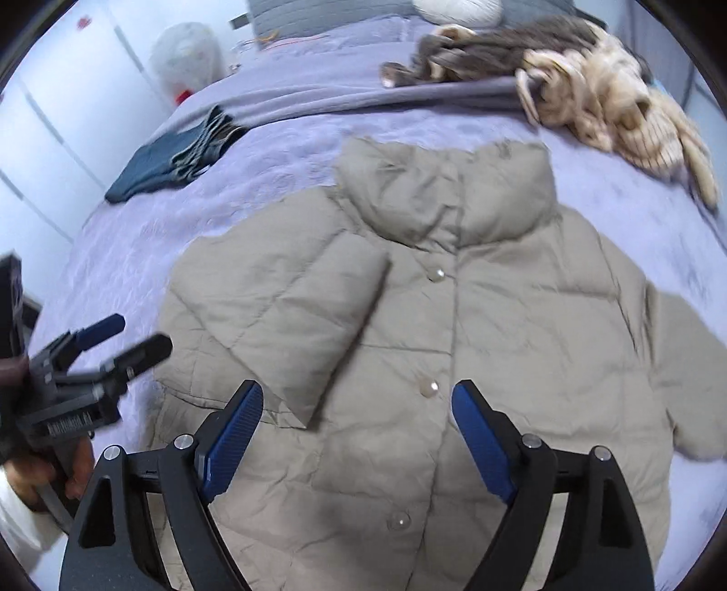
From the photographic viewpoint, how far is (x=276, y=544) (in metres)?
0.149

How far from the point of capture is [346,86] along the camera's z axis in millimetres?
444

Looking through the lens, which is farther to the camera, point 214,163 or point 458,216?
point 214,163

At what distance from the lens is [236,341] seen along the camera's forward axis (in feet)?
0.662

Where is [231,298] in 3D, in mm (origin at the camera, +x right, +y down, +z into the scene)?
(-107, -9, 222)

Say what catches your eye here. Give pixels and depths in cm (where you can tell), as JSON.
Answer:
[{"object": "beige puffer jacket", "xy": [499, 317], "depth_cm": 21.1}, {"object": "white bag", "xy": [185, 54]}, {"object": "lilac bedspread", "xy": [291, 151], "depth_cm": 38.4}]

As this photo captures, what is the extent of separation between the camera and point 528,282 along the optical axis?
215 mm

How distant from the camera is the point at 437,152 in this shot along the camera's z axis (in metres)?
0.270

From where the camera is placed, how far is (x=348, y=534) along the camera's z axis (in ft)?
0.480

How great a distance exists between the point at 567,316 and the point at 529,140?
0.331m

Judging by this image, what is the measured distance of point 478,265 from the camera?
0.234m

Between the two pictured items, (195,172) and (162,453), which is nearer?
(162,453)

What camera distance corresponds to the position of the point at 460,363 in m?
0.195

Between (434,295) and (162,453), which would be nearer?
(162,453)

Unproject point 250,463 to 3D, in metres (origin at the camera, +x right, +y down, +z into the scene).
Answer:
(-0.085, 0.122, 0.187)

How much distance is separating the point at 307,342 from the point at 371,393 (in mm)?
60

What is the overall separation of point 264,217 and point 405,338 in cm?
19.1

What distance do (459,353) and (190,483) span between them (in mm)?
192
